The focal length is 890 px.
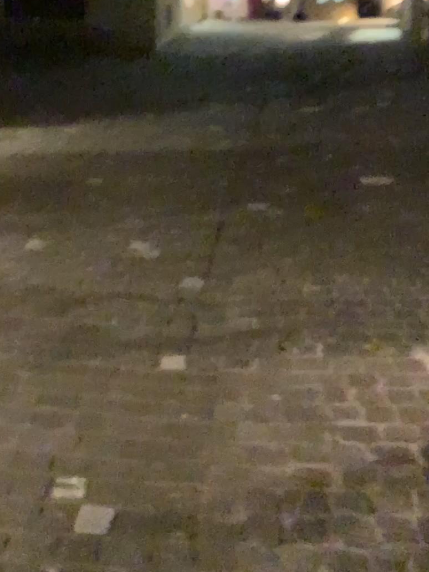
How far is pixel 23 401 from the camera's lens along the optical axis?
2.70 metres

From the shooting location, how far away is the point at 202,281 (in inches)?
144

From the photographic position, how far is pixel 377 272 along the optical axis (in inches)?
147

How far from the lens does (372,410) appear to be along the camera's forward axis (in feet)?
8.76

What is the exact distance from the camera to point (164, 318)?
131 inches

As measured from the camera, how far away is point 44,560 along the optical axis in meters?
2.04

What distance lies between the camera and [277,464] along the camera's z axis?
2421 millimetres

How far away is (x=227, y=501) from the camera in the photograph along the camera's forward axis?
227 centimetres

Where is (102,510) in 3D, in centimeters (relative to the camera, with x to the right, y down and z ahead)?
(-28, 55, 223)

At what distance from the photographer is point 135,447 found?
8.19ft
